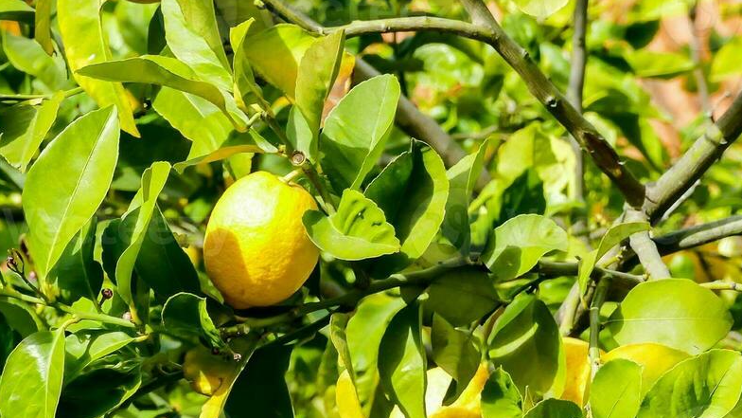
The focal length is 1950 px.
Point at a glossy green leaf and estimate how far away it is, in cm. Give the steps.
Position in the image: (68, 185)
Endpoints: (34, 264), (105, 108)
Apparent size = sqrt((105 - 34)^2 + (264 - 108)^2) = 171 px
Physical size ≈ 9.0 cm
Depth = focal length * physical size / apparent size = 1950 * 9.0 / 171 = 102.6 cm
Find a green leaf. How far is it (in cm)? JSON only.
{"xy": [194, 0], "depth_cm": 103.5}
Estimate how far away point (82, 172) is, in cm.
102.9
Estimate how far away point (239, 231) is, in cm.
104.3
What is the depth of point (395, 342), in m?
1.079
